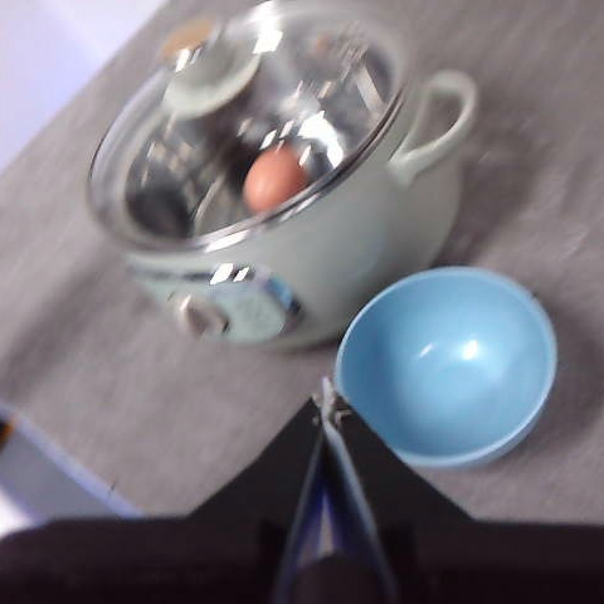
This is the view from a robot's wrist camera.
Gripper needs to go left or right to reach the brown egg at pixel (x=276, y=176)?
left
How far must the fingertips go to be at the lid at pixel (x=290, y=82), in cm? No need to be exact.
38
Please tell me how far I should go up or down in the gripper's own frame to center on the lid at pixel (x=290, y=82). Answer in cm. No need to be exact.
7 up
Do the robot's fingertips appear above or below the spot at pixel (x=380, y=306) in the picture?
below
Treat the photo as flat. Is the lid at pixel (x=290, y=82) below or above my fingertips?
above
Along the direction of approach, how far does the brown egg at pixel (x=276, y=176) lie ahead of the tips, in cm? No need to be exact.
30
